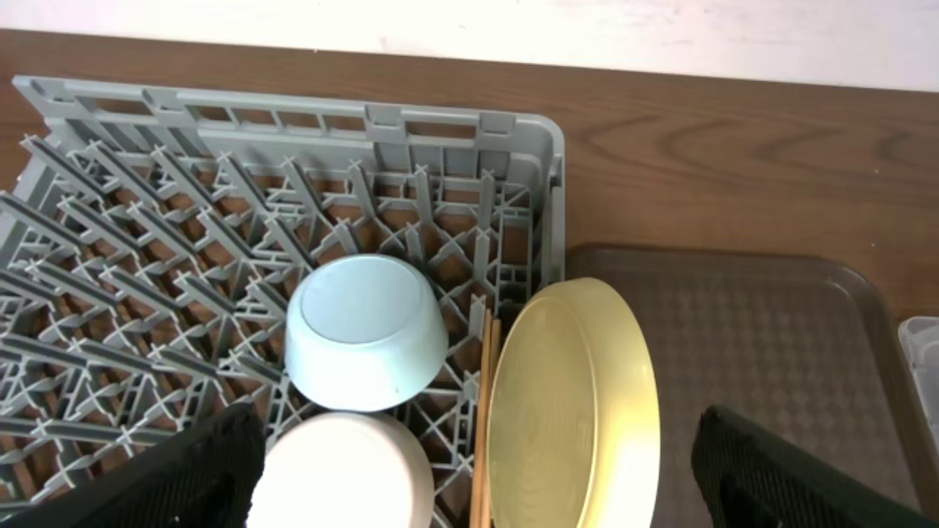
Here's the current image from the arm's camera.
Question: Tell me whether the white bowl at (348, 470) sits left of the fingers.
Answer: yes

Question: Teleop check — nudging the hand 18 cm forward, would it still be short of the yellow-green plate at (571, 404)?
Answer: no

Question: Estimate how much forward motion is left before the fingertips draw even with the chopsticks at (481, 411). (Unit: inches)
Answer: 8.3 in

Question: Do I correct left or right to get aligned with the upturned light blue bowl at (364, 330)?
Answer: left

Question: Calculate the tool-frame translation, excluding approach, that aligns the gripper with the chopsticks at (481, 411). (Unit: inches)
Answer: right: 0.3 in, down: 7.6 in

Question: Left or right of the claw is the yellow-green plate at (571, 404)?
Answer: right

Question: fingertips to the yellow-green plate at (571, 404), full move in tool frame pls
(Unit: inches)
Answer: right: 2.0 in, down: 3.9 in, forward: 4.6 in

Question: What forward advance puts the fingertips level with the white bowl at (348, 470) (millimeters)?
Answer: 131 mm

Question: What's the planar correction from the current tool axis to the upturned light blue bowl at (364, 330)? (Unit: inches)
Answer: left: 2.7 in, down: 3.9 in

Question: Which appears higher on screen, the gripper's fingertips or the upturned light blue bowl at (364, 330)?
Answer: the upturned light blue bowl at (364, 330)

